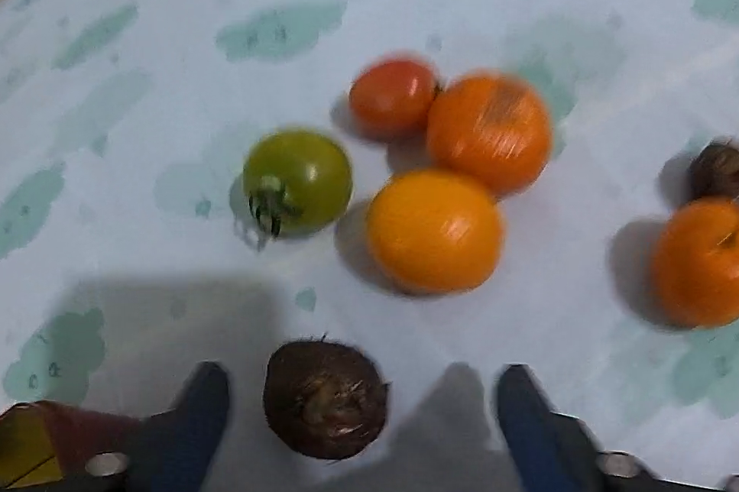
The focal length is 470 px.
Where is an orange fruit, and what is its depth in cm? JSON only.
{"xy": [433, 223], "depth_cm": 12.7}
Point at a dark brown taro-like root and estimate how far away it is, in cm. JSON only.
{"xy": [327, 396], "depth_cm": 12.1}
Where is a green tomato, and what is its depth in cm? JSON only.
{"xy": [297, 175], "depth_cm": 14.2}
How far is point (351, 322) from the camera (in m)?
0.150
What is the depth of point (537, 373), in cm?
13.3
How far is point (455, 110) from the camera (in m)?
0.137
